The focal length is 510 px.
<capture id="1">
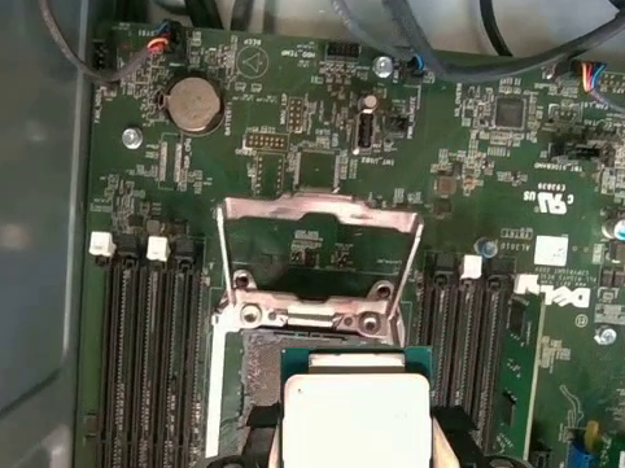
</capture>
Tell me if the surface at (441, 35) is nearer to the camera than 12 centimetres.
No.
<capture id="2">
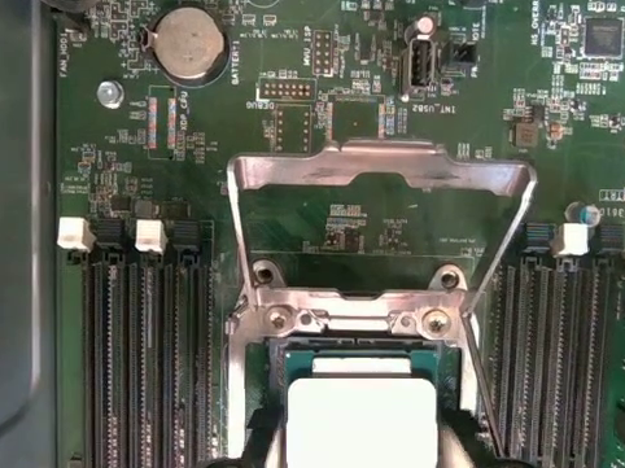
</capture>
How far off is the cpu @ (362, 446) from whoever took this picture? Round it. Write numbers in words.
Fourteen centimetres.
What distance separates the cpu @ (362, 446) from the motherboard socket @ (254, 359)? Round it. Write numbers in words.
Four centimetres.
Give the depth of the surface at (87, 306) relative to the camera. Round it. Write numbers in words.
Sixteen centimetres.
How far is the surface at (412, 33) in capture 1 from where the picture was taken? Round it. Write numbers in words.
Sixteen centimetres.
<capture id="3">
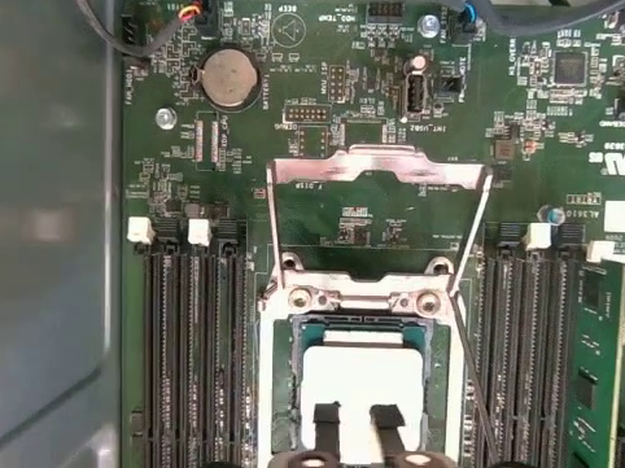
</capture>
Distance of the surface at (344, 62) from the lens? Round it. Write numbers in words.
Nineteen centimetres.
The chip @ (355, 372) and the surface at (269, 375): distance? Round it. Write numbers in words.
Three centimetres.
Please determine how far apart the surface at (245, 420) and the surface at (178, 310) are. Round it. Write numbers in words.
Five centimetres.
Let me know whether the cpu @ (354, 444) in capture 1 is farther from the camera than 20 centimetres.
No.
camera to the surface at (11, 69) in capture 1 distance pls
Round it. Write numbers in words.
Fifteen centimetres.
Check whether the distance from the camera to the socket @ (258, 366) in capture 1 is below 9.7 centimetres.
No.
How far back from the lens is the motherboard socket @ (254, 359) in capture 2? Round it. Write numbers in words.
Sixteen centimetres.
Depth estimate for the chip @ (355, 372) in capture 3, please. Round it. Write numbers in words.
Nineteen centimetres.
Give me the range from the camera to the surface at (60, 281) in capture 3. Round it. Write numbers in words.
Sixteen centimetres.
